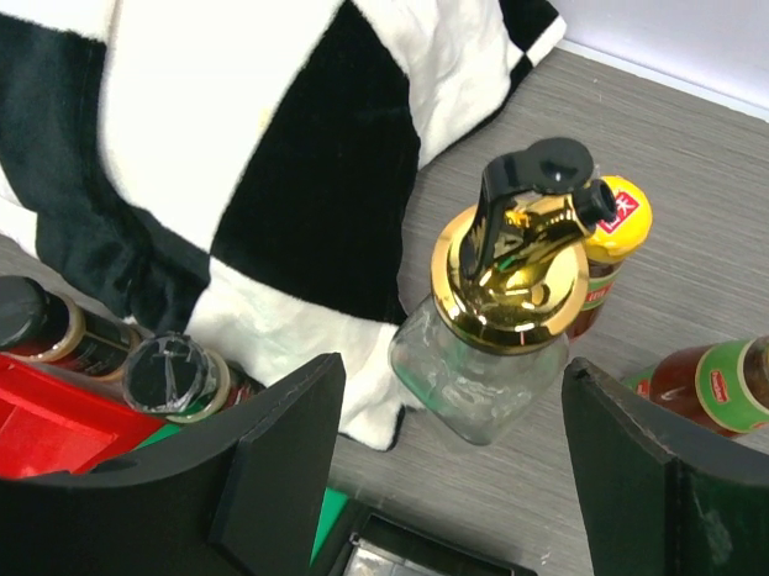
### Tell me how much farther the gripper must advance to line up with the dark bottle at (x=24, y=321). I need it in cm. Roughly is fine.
Approximately 8cm.

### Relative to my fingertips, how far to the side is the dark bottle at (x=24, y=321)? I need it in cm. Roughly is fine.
Best guess: 21cm left.

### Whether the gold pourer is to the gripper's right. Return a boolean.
true

